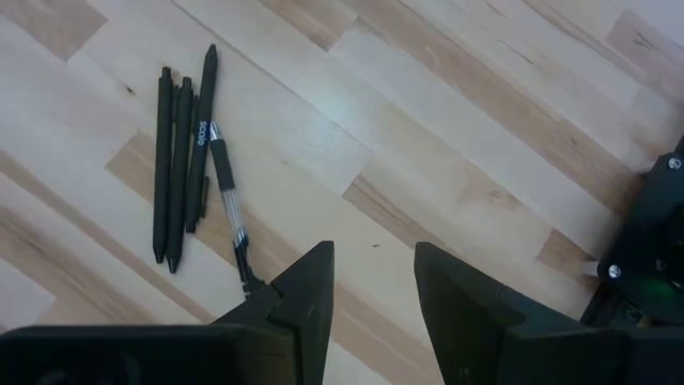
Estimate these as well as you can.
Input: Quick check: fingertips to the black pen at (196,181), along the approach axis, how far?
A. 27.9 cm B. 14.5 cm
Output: B
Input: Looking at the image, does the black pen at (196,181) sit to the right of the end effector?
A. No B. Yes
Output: A
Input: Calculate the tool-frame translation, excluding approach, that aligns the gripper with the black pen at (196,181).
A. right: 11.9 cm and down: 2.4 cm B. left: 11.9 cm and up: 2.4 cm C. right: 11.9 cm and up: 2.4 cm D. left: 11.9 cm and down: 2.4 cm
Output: D
